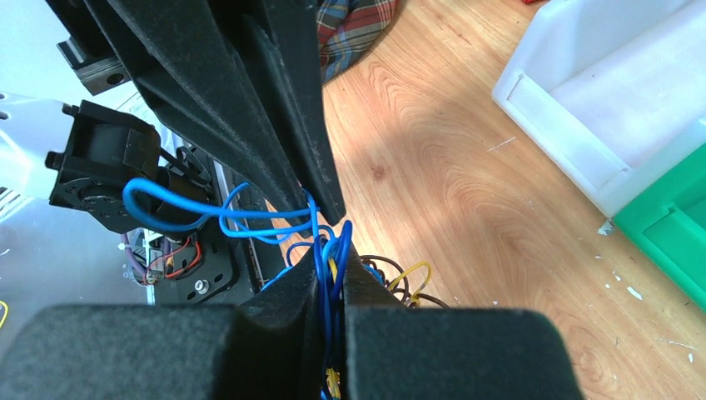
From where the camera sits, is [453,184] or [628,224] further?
[453,184]

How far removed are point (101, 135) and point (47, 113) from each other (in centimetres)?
3.5

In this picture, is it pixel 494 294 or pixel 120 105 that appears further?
pixel 120 105

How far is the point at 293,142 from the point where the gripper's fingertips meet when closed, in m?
0.049

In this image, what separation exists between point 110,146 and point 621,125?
383mm

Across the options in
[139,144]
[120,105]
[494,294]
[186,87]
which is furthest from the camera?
[120,105]

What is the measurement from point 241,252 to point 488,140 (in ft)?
0.832

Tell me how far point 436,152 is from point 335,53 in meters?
0.176

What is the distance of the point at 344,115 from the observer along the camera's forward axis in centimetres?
37.0

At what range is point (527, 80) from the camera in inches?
9.70

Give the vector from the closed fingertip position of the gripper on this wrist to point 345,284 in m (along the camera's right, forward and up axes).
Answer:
(0.005, -0.057, -0.003)

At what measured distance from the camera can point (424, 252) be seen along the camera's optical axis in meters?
0.278

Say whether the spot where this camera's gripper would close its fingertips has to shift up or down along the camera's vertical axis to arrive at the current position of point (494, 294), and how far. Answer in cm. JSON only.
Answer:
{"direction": "down", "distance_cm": 4.7}

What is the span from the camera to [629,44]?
0.882ft

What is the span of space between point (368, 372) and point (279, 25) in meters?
0.092

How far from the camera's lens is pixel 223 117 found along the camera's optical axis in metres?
0.099

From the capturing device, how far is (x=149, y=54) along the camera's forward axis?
4.39 inches

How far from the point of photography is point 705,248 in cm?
17.2

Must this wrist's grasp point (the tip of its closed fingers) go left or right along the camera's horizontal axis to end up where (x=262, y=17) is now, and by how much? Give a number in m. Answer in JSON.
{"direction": "left", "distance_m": 0.017}

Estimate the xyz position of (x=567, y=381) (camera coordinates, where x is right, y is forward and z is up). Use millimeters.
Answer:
(18, 30, -15)

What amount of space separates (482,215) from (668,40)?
0.184 metres

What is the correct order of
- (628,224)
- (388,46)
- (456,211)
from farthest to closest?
1. (388,46)
2. (456,211)
3. (628,224)

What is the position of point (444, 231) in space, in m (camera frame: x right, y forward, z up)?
(0.073, 0.278, -0.026)

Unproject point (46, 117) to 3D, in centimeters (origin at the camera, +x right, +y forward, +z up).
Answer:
(-22.3, 26.0, 5.9)

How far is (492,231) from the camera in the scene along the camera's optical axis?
262mm

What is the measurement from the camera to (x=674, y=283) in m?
0.187
